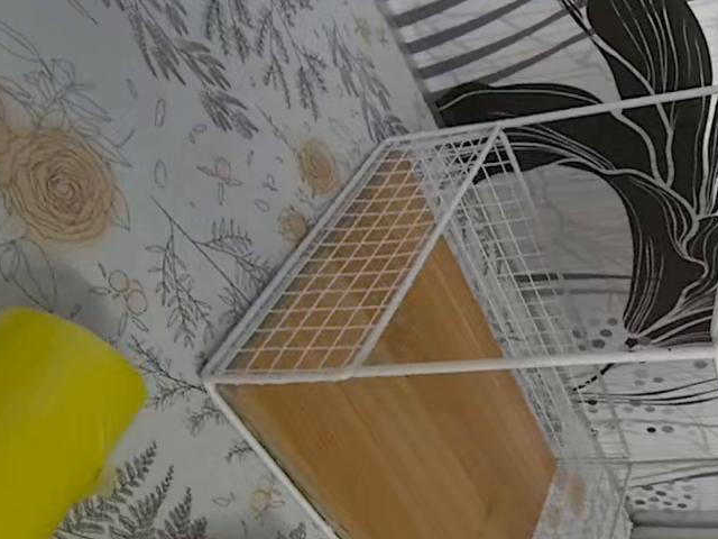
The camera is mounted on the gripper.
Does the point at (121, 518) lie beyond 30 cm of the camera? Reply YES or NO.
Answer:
YES
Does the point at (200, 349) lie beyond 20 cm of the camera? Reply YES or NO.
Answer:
YES
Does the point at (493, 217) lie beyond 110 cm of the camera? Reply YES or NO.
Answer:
NO
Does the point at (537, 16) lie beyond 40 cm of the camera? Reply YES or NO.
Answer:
YES
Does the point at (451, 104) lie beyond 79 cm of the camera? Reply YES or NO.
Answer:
NO
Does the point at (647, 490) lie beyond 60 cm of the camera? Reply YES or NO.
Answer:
YES
